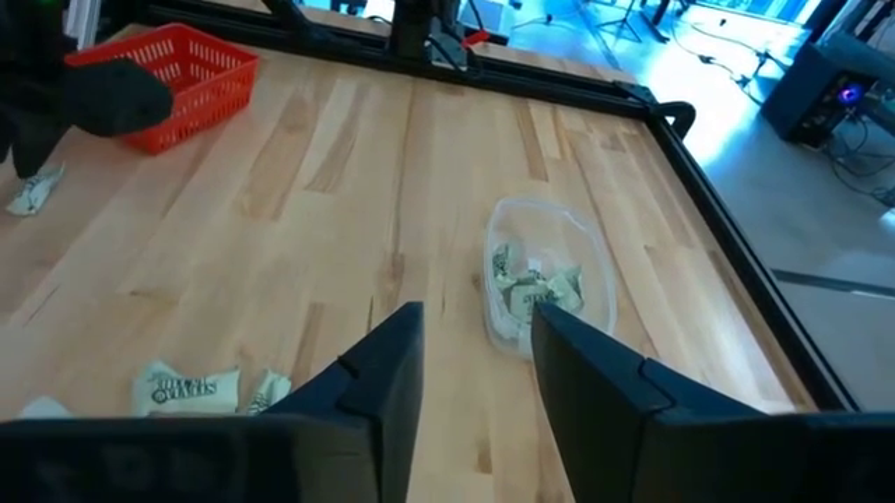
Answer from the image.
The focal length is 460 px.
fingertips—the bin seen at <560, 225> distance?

roughly 36.4 centimeters

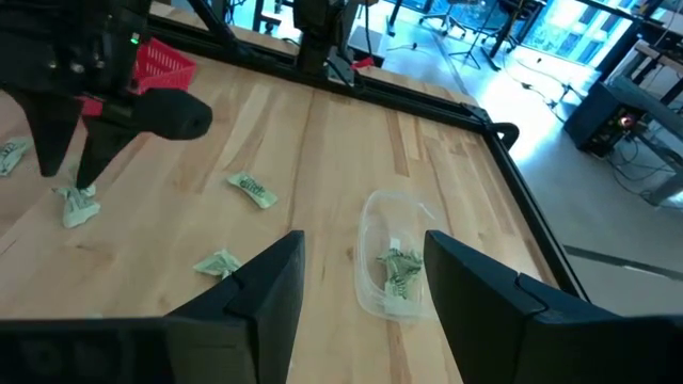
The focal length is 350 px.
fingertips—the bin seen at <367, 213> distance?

roughly 32.2 centimeters

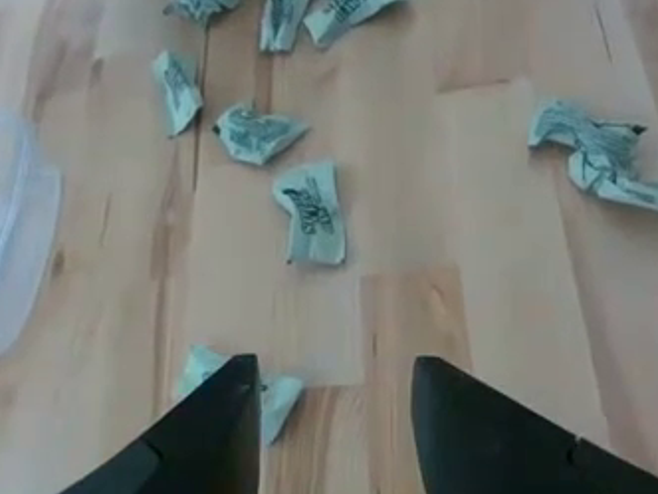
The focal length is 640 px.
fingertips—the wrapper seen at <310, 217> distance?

roughly 19.8 centimeters

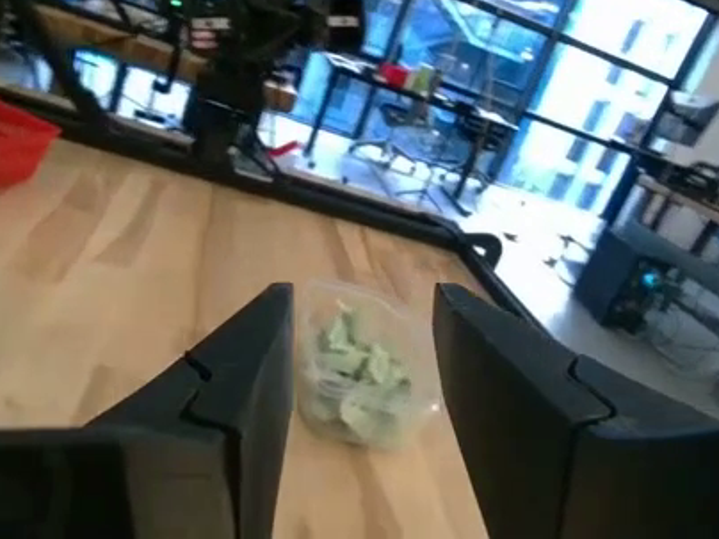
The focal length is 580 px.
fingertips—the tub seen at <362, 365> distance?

roughly 30.4 centimeters

